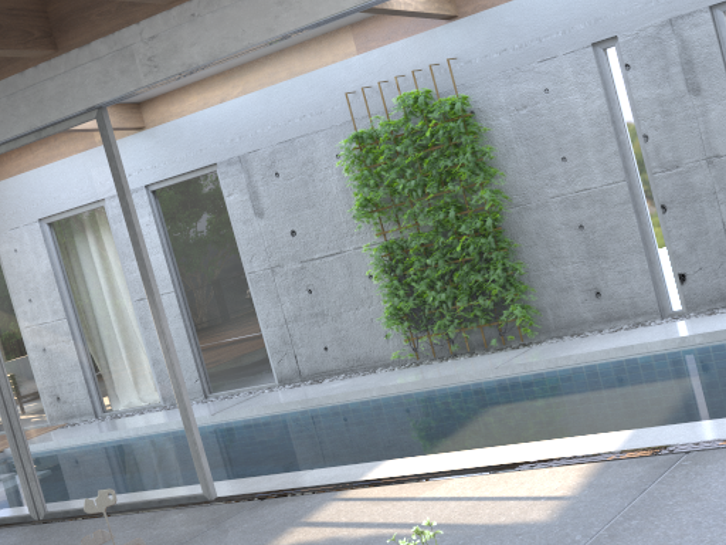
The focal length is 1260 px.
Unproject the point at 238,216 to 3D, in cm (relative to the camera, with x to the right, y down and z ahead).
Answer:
(-131, -59, 1345)

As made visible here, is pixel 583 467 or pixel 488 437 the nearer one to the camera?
pixel 583 467

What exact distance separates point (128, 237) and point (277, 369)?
523 cm

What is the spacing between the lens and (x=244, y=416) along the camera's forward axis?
12623 millimetres

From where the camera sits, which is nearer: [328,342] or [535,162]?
[535,162]

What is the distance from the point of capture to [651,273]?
35.8 ft

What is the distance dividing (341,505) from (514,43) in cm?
532

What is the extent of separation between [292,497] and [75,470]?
6.98 ft

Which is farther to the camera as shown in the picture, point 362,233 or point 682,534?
point 362,233

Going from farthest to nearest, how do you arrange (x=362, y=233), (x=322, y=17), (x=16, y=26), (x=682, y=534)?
(x=362, y=233)
(x=16, y=26)
(x=322, y=17)
(x=682, y=534)

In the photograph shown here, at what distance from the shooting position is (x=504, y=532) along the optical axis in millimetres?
5907

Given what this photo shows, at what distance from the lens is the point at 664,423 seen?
7415 millimetres

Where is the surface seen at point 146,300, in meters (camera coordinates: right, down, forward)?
(-1.45, 0.19, 8.57)

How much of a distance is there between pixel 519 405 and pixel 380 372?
3.41m

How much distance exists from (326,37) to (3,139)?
14.5 ft

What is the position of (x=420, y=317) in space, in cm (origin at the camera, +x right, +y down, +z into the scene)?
(56, 43, 1216)

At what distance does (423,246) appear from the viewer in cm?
1198

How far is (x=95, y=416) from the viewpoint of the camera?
9.10 metres

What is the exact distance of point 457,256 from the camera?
11693mm

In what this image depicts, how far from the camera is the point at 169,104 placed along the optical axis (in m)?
13.8

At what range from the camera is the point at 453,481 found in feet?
23.6

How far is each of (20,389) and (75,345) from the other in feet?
2.49

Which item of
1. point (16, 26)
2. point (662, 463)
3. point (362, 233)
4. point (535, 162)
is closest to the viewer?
point (662, 463)
